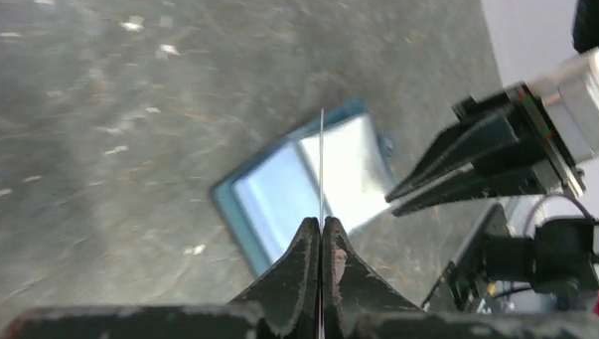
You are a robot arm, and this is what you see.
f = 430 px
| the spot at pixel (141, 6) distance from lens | 27 cm |
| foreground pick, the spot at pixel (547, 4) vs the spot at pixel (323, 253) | The spot at pixel (323, 253) |
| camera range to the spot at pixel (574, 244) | 48 cm |
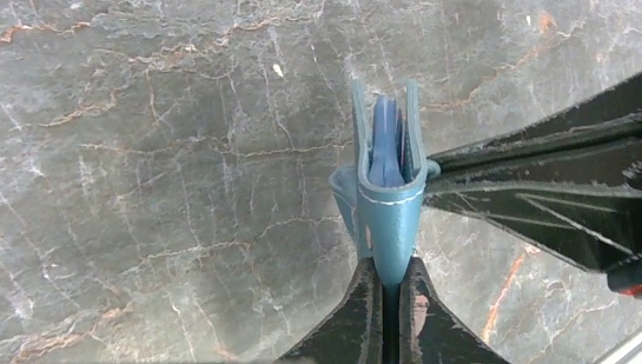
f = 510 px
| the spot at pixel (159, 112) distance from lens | 19 cm |
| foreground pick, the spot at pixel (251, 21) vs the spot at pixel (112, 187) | The spot at pixel (112, 187) |
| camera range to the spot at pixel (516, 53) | 31 cm |
